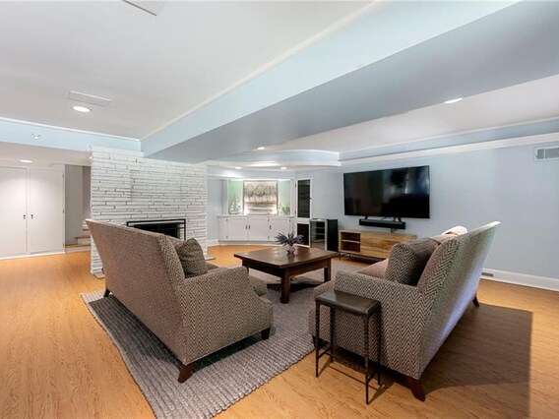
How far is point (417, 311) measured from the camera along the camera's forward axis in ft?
5.47

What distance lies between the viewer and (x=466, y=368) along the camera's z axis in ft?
6.78

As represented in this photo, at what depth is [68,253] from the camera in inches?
237

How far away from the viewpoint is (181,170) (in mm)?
5404

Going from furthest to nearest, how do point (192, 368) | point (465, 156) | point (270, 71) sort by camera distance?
point (465, 156), point (270, 71), point (192, 368)

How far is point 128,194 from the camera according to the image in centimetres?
468

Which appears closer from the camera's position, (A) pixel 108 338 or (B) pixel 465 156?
(A) pixel 108 338

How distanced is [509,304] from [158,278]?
4.02 metres

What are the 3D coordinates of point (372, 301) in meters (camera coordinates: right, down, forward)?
(0.62, 0.62, 1.80)

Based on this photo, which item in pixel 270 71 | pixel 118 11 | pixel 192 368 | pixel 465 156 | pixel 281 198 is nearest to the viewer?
pixel 118 11

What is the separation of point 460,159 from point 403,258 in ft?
12.3

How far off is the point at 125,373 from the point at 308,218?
5.77m

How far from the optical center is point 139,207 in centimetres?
483

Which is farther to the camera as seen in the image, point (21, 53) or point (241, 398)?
point (21, 53)

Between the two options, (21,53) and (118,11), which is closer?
(118,11)

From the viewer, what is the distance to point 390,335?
1772 millimetres

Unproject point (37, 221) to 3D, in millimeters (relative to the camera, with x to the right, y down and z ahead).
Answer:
(-5462, 276, 5650)

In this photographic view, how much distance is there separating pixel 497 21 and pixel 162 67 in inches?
88.3

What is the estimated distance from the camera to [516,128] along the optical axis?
13.6ft

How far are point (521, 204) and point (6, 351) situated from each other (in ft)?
20.7

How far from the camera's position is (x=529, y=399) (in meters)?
1.76

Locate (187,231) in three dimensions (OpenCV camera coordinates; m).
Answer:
(-1.99, 0.47, 5.53)

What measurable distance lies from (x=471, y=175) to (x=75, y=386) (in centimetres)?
563
